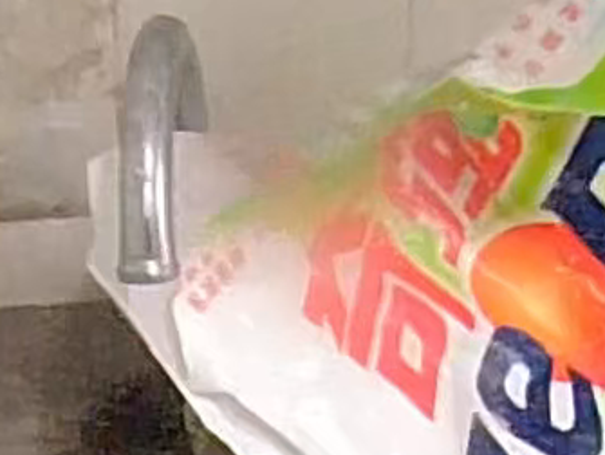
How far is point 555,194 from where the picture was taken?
585mm

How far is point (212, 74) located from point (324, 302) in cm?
16.4

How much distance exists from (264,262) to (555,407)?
5.80 inches

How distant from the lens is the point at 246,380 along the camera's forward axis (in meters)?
0.49

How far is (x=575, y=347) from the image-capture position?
0.59 meters

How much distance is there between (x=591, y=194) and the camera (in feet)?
1.92

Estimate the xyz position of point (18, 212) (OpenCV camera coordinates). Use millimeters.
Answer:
(-146, -8, 635)

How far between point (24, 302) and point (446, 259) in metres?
0.22

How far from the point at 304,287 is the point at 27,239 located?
0.18 m

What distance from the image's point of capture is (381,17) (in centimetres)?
64.2

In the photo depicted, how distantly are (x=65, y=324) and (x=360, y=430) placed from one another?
203 millimetres

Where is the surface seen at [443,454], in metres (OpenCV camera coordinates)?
(0.058, 0.094, 0.524)

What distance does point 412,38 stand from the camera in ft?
2.12

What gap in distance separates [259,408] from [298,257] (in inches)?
2.76

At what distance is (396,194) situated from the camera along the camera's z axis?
57.1 centimetres

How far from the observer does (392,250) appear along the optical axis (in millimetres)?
562

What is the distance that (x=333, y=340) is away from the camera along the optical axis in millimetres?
521

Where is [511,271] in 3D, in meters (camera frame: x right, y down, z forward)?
(0.097, 0.021, 0.586)
